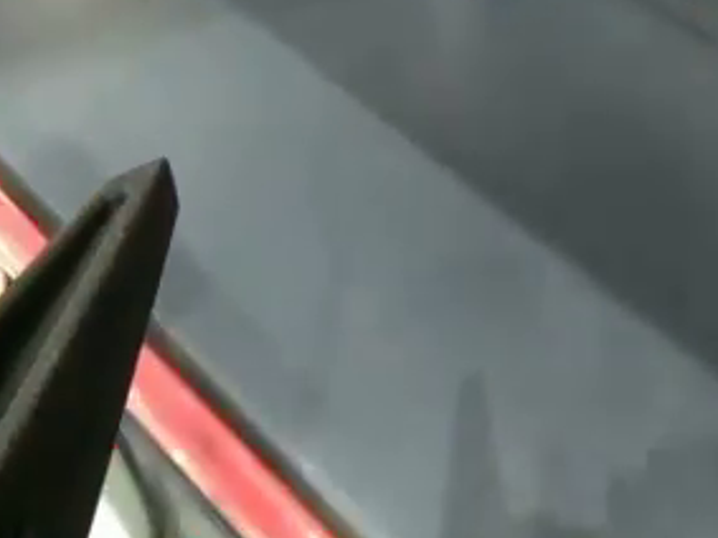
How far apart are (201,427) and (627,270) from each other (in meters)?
0.191

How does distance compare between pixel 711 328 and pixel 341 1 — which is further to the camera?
pixel 341 1

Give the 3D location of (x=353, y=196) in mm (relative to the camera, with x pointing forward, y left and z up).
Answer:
(382, 2, 33)

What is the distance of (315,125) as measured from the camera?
1.313 ft

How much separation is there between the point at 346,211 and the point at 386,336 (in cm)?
6.3

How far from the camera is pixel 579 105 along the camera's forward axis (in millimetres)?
394

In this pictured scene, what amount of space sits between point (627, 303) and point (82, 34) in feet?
0.980

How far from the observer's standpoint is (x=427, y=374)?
1.125 ft

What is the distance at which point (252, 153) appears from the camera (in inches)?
15.52

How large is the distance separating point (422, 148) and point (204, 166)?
10.2cm

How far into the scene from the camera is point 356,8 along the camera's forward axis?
42.9 cm

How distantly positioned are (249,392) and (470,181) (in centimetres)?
13.6

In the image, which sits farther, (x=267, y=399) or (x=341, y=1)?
(x=341, y=1)

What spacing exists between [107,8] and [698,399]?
344 mm

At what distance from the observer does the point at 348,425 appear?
0.336 metres

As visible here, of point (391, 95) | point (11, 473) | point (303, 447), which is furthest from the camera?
point (391, 95)

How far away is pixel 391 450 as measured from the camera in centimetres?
33.0

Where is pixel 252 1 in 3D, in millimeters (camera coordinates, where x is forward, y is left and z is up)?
(433, 55, 140)

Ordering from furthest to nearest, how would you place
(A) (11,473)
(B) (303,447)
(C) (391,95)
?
(C) (391,95)
(B) (303,447)
(A) (11,473)

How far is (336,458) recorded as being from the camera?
330mm

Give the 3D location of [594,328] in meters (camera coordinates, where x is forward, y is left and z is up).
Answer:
(0.345, -0.100, -0.025)

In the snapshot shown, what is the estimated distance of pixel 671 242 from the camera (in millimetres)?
359
